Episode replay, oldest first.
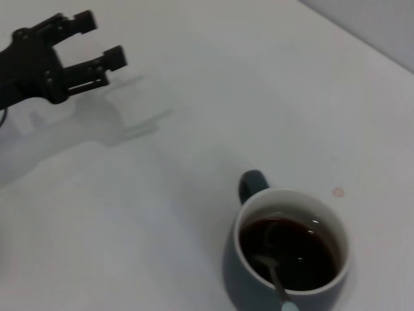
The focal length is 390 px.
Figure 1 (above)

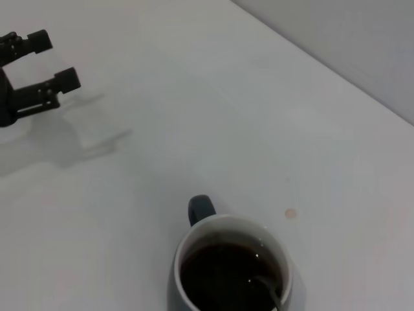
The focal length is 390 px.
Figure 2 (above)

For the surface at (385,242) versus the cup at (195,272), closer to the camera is the cup at (195,272).
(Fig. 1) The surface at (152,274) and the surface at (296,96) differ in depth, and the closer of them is the surface at (152,274).
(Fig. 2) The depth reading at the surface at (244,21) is 58 cm.
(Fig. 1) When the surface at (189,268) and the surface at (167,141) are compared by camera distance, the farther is the surface at (167,141).
